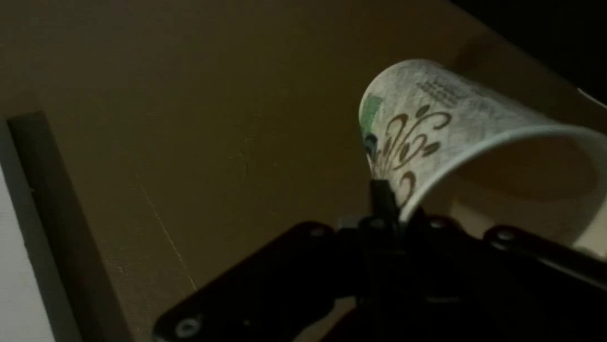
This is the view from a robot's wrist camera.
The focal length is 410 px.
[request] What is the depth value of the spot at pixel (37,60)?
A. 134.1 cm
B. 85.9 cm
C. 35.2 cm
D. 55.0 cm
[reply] D
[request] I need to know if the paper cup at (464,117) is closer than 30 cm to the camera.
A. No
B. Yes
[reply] B
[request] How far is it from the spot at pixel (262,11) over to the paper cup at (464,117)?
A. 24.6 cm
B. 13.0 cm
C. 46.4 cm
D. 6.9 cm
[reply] C
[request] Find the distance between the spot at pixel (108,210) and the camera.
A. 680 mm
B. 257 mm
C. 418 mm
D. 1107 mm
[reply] C
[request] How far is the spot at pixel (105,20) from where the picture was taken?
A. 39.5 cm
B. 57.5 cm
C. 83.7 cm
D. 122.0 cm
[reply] B
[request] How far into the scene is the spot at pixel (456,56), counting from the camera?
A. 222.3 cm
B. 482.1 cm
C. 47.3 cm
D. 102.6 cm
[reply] C
